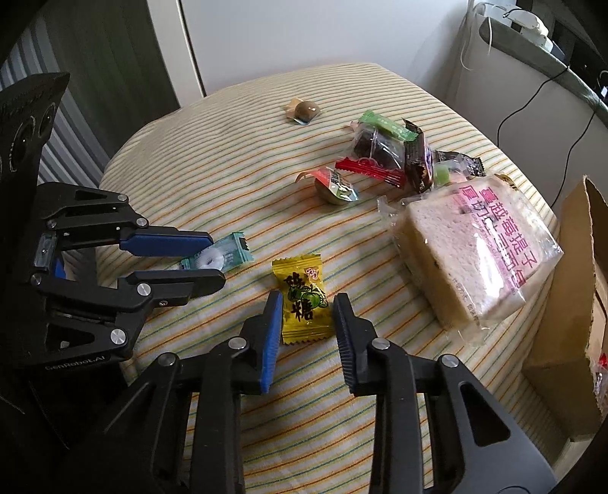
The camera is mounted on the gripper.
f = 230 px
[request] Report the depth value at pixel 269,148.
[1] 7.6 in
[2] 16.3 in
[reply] 1
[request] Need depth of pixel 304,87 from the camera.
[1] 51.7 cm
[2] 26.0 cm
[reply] 2
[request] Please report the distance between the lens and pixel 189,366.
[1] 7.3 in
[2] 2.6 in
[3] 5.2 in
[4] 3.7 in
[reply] 2
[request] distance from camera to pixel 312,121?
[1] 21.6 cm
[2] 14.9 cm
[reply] 1
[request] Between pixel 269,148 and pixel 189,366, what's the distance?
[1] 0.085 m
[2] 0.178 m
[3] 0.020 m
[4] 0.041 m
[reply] 2
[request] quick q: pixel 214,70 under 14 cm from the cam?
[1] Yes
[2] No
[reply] 2
